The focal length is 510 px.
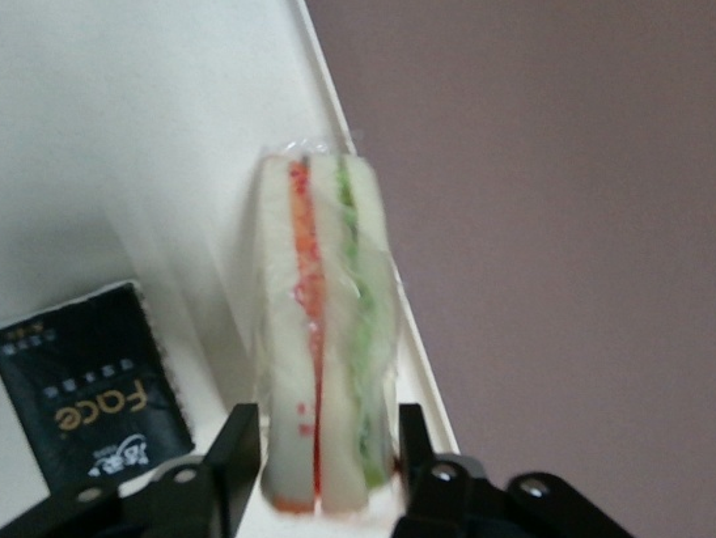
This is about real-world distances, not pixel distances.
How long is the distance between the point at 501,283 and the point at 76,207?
0.679ft

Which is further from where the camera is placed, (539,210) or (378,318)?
(539,210)

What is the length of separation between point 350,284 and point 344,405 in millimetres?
46

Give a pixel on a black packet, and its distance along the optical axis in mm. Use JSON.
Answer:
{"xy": [89, 403], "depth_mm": 194}

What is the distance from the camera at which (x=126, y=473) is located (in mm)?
198

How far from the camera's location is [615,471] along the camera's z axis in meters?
0.29

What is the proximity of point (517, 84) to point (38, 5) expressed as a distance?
227mm

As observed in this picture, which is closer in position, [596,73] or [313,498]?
[313,498]

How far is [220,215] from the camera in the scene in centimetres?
22.9

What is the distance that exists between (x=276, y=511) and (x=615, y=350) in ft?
0.75

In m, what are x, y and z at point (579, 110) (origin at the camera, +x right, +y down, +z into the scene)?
(0.123, -0.089, 0.276)

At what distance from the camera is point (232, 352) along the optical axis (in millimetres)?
233

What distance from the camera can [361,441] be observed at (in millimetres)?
151

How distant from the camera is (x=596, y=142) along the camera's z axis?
0.28 metres

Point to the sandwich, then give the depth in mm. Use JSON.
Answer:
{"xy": [326, 330], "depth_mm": 167}

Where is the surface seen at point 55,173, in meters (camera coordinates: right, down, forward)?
(-0.128, -0.040, 0.211)

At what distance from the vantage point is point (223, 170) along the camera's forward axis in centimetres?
22.9

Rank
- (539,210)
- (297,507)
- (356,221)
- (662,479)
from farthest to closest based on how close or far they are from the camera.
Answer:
(662,479) → (539,210) → (356,221) → (297,507)

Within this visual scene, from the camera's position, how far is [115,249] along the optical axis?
0.22 metres
